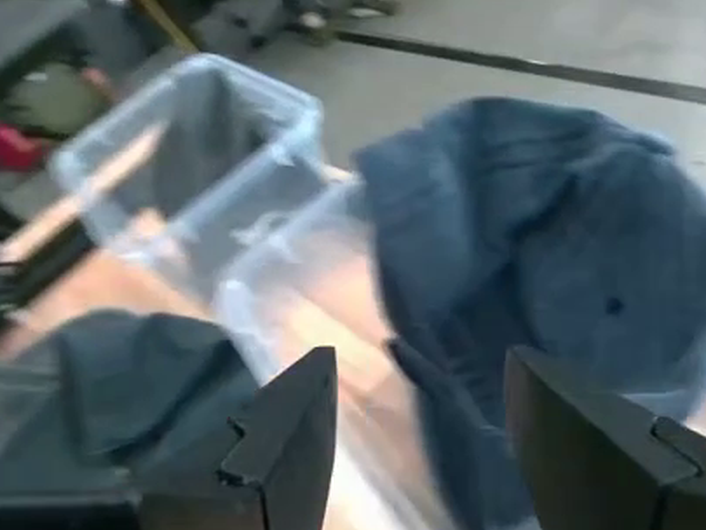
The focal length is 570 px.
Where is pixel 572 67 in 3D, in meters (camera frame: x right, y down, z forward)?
(0.800, -0.719, 2.017)

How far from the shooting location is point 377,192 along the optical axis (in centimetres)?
26.0

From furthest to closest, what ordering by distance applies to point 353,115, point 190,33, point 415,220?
point 190,33
point 353,115
point 415,220

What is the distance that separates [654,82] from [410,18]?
1345 mm

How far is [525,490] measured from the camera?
25.3 centimetres

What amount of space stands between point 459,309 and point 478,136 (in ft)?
0.283

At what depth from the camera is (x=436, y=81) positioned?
2316mm

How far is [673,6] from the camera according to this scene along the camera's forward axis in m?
2.017

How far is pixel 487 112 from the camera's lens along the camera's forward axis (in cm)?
26.4

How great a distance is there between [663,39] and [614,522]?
228.3cm

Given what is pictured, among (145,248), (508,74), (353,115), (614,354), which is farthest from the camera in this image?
(353,115)

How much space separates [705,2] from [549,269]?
2261 millimetres

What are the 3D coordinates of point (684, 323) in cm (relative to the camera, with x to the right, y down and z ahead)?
(13.0, 2.3, 21.4)

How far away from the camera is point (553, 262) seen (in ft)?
0.864

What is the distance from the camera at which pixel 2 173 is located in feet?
11.379

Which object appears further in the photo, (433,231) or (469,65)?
(469,65)

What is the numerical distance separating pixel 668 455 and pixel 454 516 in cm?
30.2

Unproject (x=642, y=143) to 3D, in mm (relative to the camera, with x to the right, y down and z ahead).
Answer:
(114, -48, 217)

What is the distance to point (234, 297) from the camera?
1.060 feet

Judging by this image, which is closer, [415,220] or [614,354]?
[614,354]

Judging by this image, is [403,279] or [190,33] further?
[190,33]

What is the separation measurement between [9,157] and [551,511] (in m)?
3.879

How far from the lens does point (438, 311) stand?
283mm
